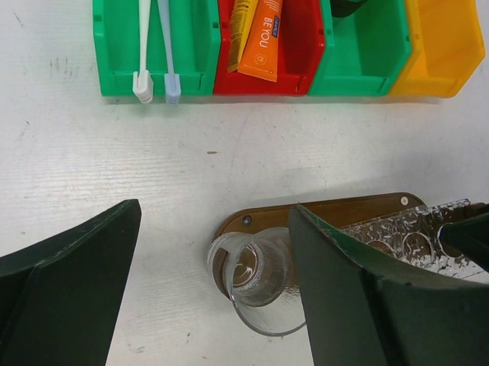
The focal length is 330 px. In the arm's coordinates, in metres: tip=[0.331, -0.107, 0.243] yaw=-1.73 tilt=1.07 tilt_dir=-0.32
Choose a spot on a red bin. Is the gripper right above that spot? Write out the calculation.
Red bin: pixel (301, 40)
Spot straight below the gripper: (164, 217)
Gap right in the image: about 0.145 m
Gap up in the image: about 0.208 m
Image right, in the arm's axes = (cos(yaw), sin(yaw)) = (cos(-1.73), sin(-1.73)) = (-0.159, -0.987)
Image up, in the arm's axes = (-sin(yaw), cos(yaw)) = (0.987, -0.159)
Move = gap right * image right + gap up * image up = 0.145 * (-0.159, -0.987) + 0.208 * (0.987, -0.159) = (0.182, -0.176) m
Goal = tip + move = (0.331, -0.107) + (0.182, -0.176) = (0.513, -0.283) m
Length of the move = sqrt(0.182^2 + (-0.176)^2) = 0.253 m
Lined up (within 0.02 m)? 0.253 >= 0.02, so no
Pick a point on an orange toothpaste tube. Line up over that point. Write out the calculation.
Orange toothpaste tube: pixel (259, 61)
Spot straight below the gripper: (164, 217)
Gap right in the image: about 0.095 m
Gap up in the image: about 0.177 m
Image right, in the arm's axes = (cos(yaw), sin(yaw)) = (cos(-1.73), sin(-1.73)) = (-0.159, -0.987)
Image up, in the arm's axes = (-sin(yaw), cos(yaw)) = (0.987, -0.159)
Move = gap right * image right + gap up * image up = 0.095 * (-0.159, -0.987) + 0.177 * (0.987, -0.159) = (0.160, -0.122) m
Goal = tip + move = (0.331, -0.107) + (0.160, -0.122) = (0.491, -0.229) m
Length of the move = sqrt(0.160^2 + (-0.122)^2) = 0.201 m
Lined up to begin with (within 0.02 m)? 0.201 >= 0.02, so no
